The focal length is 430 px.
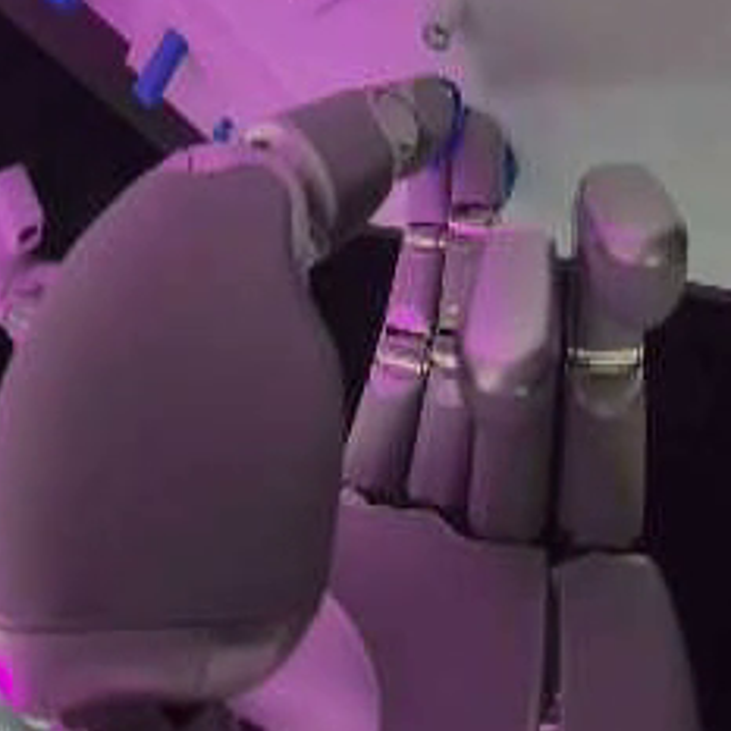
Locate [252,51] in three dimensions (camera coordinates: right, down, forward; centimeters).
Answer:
(-5.8, -12.9, 19.2)

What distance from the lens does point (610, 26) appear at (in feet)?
0.303

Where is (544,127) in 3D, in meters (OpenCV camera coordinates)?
(0.068, -0.067, 0.142)

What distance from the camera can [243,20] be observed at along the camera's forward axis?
172 millimetres

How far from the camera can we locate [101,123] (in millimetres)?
478

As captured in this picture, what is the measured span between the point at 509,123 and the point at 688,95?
69 mm

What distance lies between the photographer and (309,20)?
0.151 metres

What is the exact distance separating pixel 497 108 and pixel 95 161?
0.561m

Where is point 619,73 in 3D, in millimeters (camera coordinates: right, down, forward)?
(79, -65, 104)

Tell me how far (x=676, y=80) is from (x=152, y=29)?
285 millimetres

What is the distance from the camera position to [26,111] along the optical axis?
410mm

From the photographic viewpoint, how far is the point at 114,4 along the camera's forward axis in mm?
211

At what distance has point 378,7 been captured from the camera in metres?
0.129

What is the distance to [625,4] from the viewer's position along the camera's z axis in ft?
0.276

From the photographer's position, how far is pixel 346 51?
16.0cm
